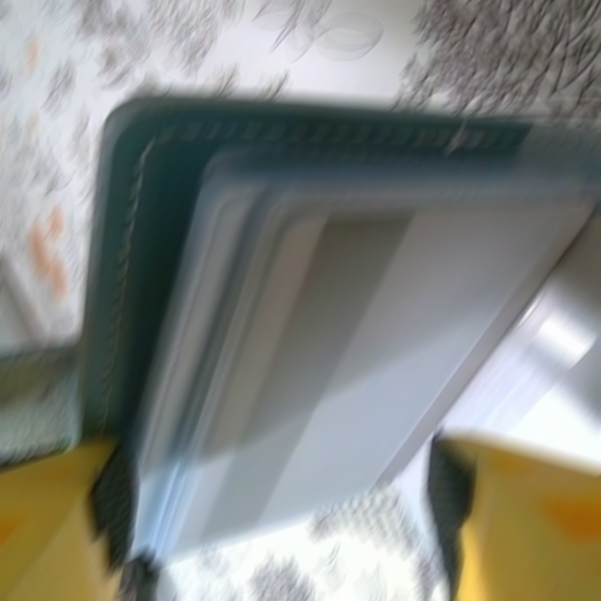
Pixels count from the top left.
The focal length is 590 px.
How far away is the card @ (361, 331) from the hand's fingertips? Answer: Around 2.5 centimetres.
